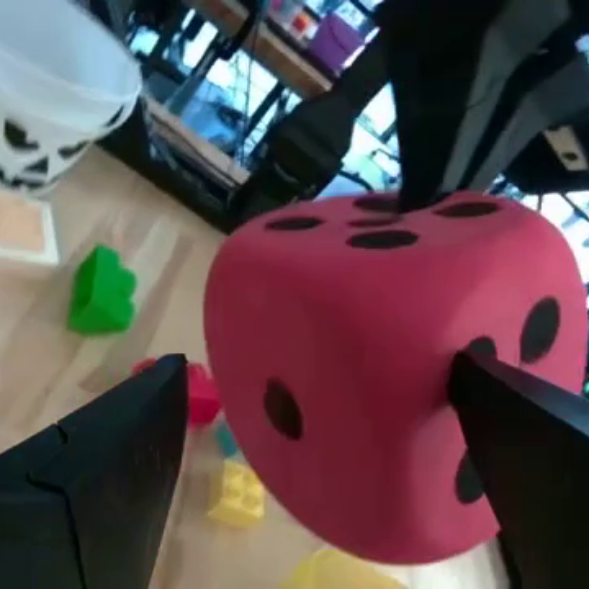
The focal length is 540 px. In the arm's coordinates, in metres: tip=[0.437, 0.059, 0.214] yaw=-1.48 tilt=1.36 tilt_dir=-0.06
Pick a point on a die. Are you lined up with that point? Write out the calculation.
Die: pixel (393, 354)
Spot straight below the gripper: (336, 382)
Error right in the image ≈ 0.006 m
Error up in the image ≈ 0.001 m
Image right, in the arm's axes = (cos(yaw), sin(yaw)) = (cos(-1.48), sin(-1.48)) = (0.091, -0.996)
Image up, in the arm's axes = (-sin(yaw), cos(yaw)) = (0.996, 0.091)
Move = error right × image right + error up × image up = 0.006 × (0.091, -0.996) + 0.001 × (0.996, 0.091) = (0.002, -0.006) m
New position = tip + move = (0.437, 0.059) + (0.002, -0.006) = (0.439, 0.053) m
Distance to move = √(0.002² + (-0.006)²) = 0.006 m
Lined up (within 0.02 m)? 0.006 < 0.02, so yes
